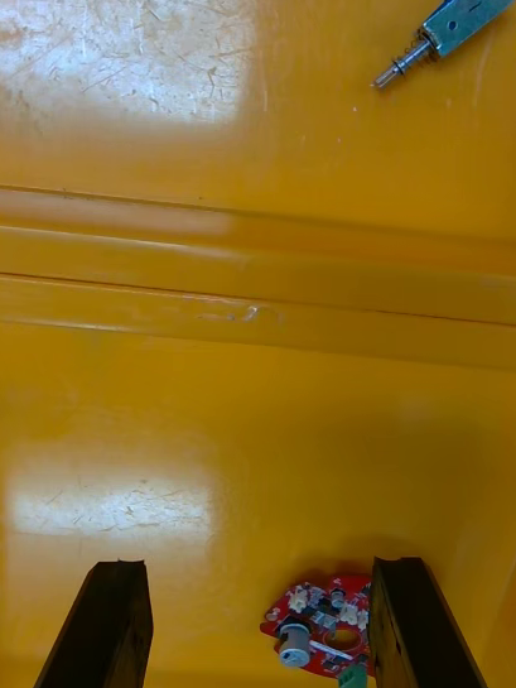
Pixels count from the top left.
Input: Which of these is closer to the viewer: the bins located at (225, 77) or the point at (432, 367)?
Output: The bins located at (225, 77).
Input: Has the point at (240, 63) got more than 0.1 m of space between it and the camera? (yes/no)
Output: Yes.
Input: which one is more distant the point at (37, 268) or the point at (165, 43)
Output: The point at (165, 43).
Input: Distance of the point at (9, 604) from camera < 0.65 m? (yes/no)
Output: Yes.
Input: Need depth of the point at (341, 346) from the camera. In metres, please.
Output: 0.158 m.
Input: how far away is the point at (425, 314) from the camera in this shot
In metres, please.
Output: 0.153 m.
Input: Checking: how far is the bins located at (225, 77) from the point at (341, 346) in metres?
Output: 0.114 m.
